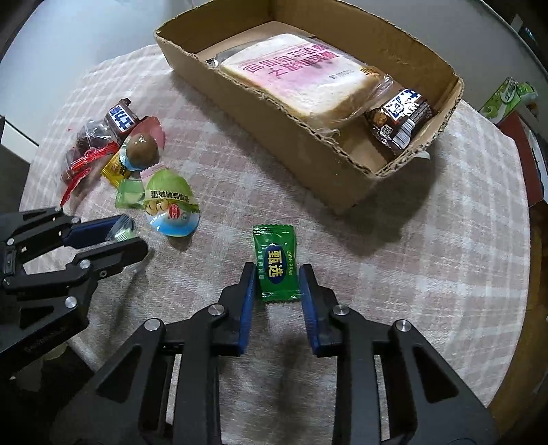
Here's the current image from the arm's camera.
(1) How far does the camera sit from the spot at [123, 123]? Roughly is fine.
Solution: 14 centimeters
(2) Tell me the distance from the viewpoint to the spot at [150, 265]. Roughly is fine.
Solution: 13 centimeters
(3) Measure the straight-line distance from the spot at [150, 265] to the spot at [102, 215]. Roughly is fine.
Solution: 7 centimeters
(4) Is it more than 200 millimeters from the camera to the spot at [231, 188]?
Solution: No
